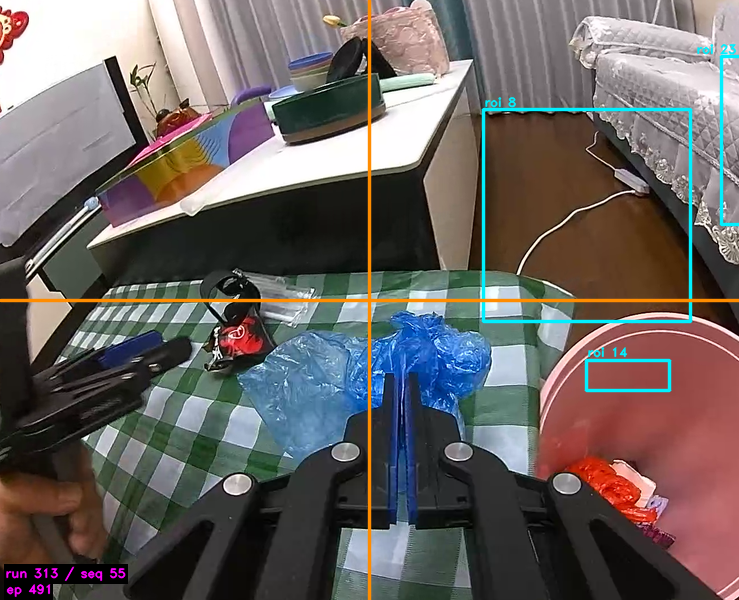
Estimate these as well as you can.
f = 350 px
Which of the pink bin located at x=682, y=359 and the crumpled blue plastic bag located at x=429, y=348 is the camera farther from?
the pink bin
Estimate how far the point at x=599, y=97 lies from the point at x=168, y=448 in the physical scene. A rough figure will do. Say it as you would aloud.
one hundred sixty-four centimetres
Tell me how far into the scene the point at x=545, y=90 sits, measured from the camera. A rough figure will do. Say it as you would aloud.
one hundred fifty-four centimetres
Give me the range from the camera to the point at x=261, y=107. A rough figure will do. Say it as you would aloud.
forty-nine centimetres
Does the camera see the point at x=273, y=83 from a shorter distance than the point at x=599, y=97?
no
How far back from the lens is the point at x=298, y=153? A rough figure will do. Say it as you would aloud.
thirty-five centimetres
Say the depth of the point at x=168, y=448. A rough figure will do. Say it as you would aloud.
twenty-three centimetres
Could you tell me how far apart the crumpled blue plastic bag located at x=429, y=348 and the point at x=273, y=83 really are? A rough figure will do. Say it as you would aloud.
two hundred forty centimetres
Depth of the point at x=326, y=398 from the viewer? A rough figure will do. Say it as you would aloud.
thirteen centimetres
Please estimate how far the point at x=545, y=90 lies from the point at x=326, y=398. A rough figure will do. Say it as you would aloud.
two hundred fourteen centimetres
